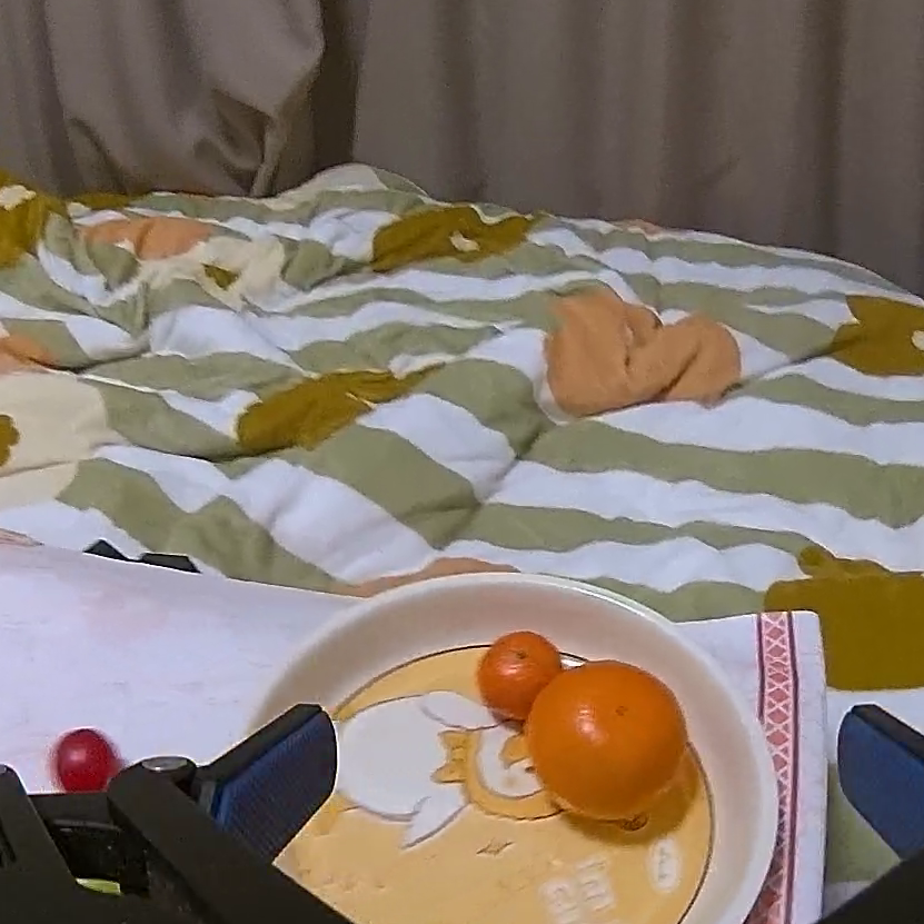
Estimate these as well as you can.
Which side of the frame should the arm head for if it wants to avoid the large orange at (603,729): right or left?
left
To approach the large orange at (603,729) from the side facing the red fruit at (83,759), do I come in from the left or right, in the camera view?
left
